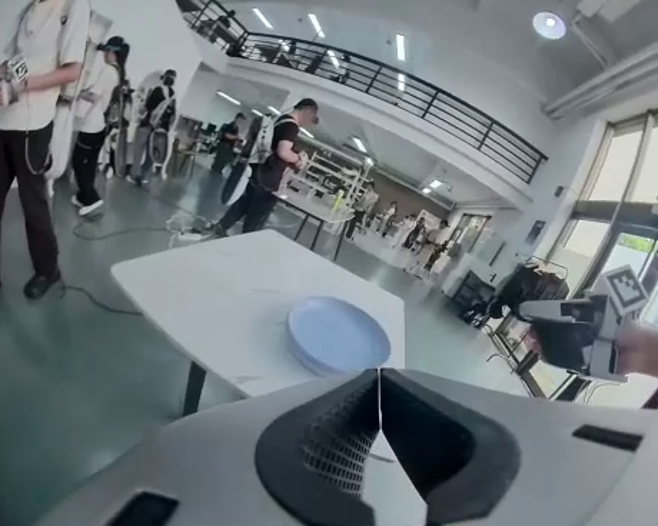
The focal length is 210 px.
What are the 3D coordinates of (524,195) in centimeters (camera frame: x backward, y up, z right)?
(-310.1, 140.0, 378.6)

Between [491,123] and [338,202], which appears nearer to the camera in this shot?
[338,202]

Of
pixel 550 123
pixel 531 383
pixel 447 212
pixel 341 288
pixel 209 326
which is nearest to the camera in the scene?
pixel 209 326

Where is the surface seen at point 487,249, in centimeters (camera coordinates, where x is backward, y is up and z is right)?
(-377.8, 30.0, 329.1)

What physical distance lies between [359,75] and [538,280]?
16.717 ft

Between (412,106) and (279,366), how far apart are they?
191.65 inches

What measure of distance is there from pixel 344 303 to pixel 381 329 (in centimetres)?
12.5

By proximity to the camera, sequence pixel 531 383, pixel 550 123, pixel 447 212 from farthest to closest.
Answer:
pixel 447 212, pixel 550 123, pixel 531 383

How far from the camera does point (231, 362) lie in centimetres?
36.0

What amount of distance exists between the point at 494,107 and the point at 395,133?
225.1cm

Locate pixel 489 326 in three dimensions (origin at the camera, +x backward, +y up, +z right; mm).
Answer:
(-3013, -1135, 2745)

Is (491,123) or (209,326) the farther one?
(491,123)

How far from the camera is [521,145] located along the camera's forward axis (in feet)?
9.895

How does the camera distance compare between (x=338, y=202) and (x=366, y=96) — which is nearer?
(x=338, y=202)

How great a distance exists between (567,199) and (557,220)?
0.410 metres

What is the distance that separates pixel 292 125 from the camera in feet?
6.002

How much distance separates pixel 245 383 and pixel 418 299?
349.0 cm

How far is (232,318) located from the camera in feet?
1.503

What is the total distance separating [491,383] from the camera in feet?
6.026

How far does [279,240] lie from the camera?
0.961 m

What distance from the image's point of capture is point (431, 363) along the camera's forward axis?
6.362 feet

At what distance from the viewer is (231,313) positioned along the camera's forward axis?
46.9 cm

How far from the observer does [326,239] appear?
4153mm
